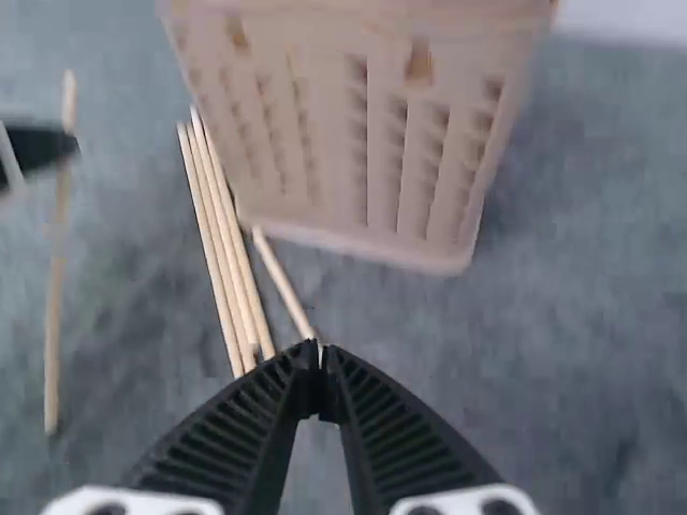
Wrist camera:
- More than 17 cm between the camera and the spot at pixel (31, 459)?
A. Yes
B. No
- A
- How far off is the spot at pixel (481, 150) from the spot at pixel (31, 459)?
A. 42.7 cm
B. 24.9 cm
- B
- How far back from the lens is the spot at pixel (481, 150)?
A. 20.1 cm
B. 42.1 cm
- A
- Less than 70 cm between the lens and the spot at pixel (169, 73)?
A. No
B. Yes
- B
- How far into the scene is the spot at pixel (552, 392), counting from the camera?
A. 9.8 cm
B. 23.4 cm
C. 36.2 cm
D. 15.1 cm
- B
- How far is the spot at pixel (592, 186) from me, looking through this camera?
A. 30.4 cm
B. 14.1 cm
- A
